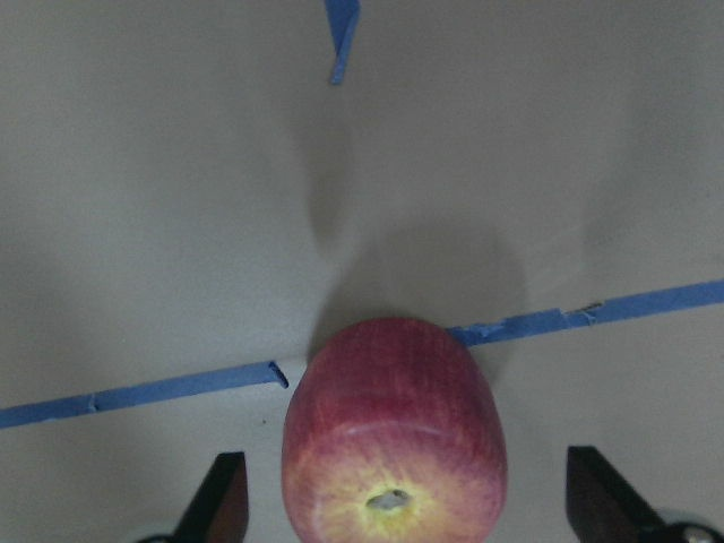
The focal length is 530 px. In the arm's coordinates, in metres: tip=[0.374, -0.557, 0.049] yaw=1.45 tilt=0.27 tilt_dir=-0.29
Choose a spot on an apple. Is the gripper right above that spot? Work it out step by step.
Apple: at (390, 434)
Going straight down, the gripper lands at: (403, 460)
Gap right in the picture ≈ -0.004 m
Gap up in the picture ≈ 0.016 m
Picture right, in the arm's axes = (cos(yaw), sin(yaw)) = (cos(1.45), sin(1.45)) = (0.121, 0.993)
Picture up, in the arm's axes = (-sin(yaw), cos(yaw)) = (-0.993, 0.121)
Move = gap right × picture right + gap up × picture up = -0.004 × (0.121, 0.993) + 0.016 × (-0.993, 0.121) = (-0.016, -0.002) m
New position = tip + move = (0.374, -0.557) + (-0.016, -0.002) = (0.358, -0.559) m
Distance to move = √((-0.016)² + (-0.002)²) = 0.016 m
Lined up (within 0.02 m)? 0.016 < 0.02, so yes
